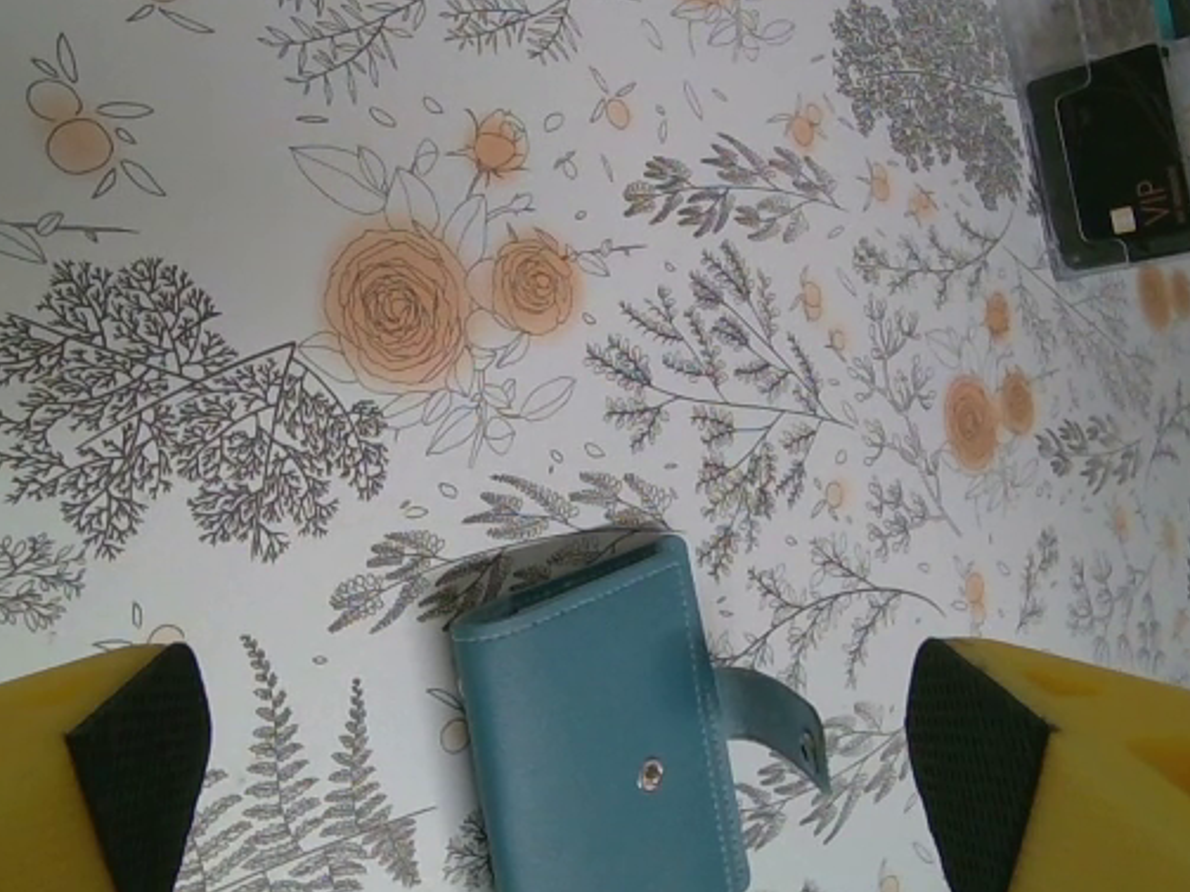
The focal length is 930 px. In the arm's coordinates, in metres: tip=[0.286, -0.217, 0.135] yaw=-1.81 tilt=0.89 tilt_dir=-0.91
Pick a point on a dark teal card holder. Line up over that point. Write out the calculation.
Dark teal card holder: pixel (602, 710)
Where the gripper would land: (195, 612)
Gap right in the picture ≈ 0.096 m
Gap up in the picture ≈ -0.027 m
Picture right, in the arm's axes = (cos(yaw), sin(yaw)) = (cos(-1.81), sin(-1.81)) = (-0.237, -0.972)
Picture up, in the arm's axes = (-sin(yaw), cos(yaw)) = (0.972, -0.237)
Move = gap right × picture right + gap up × picture up = 0.096 × (-0.237, -0.972) + (-0.027) × (0.972, -0.237) = (-0.049, -0.087) m
Target = tip + move = (0.286, -0.217) + (-0.049, -0.087) = (0.237, -0.304) m
Distance to move = √((-0.049)² + (-0.087)²) = 0.100 m
Lined up before moving (within 0.02 m)? 0.100 ≥ 0.02, so no
